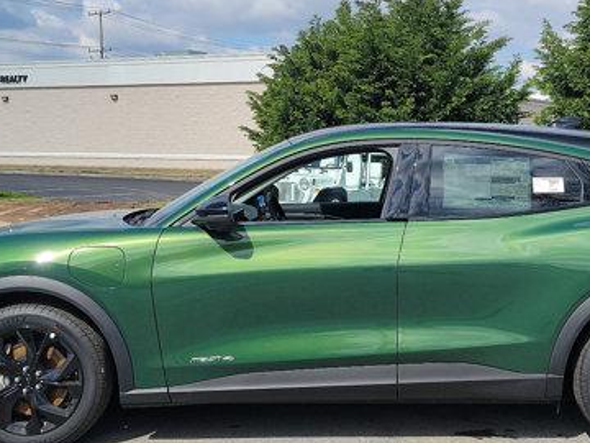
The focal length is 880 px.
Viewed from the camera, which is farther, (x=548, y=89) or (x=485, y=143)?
(x=548, y=89)

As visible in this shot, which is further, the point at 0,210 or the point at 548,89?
the point at 0,210

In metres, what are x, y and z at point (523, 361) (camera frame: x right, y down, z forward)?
(1.11, 0.68, 4.18)

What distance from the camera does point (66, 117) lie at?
4984 cm

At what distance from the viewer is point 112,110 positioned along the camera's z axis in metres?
48.0

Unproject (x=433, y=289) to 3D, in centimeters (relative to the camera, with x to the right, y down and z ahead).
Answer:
(66, 33, 415)

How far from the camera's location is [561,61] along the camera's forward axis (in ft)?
50.8

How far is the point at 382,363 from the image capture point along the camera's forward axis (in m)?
4.20

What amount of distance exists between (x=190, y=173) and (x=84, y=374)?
38018mm

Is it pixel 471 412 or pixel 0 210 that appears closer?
pixel 471 412

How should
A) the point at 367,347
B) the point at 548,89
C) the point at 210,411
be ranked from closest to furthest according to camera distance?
the point at 367,347, the point at 210,411, the point at 548,89

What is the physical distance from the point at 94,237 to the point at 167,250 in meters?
0.39

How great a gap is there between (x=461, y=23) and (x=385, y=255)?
526 inches

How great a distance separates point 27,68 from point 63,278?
49.9m

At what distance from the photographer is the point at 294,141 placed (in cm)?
455

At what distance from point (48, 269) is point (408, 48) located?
1274cm

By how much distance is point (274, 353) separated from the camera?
4225 millimetres

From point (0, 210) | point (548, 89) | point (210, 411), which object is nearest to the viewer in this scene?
point (210, 411)

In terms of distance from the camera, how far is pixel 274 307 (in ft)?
13.8

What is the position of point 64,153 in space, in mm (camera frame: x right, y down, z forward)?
(-12758, -3790, 50035)

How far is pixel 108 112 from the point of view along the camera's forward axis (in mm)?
48141

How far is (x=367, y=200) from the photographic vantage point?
15.3 ft

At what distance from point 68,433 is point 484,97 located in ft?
43.1
